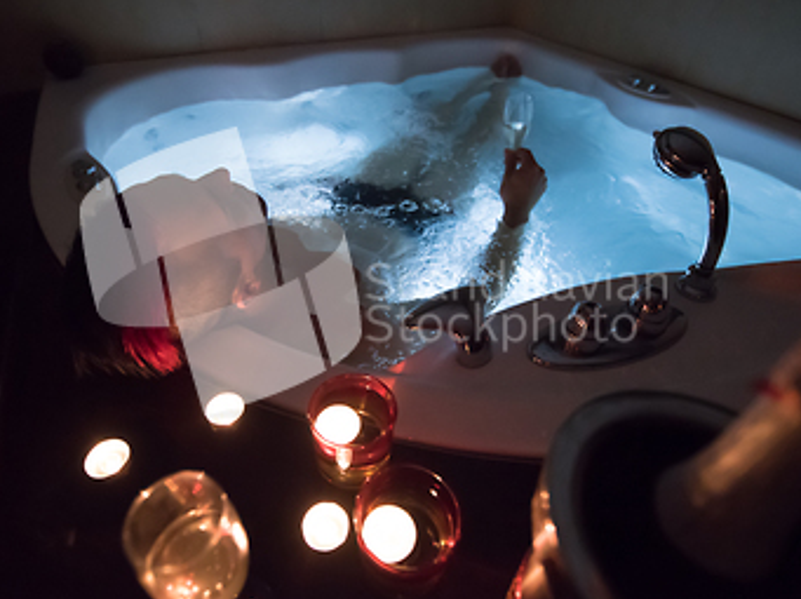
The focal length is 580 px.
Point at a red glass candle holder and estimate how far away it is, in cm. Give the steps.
Location: (407, 529)
Edges: (405, 466), (409, 597)
Span in the image = √((409 - 405)² + (597 - 466)²) = 131 px
True span ≈ 9.0 cm
Depth = focal length · true span / span in the image = 580 · 9.0 / 131 = 39.8 cm
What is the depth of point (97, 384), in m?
0.520
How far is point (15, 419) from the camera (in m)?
0.508
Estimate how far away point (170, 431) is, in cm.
48.1
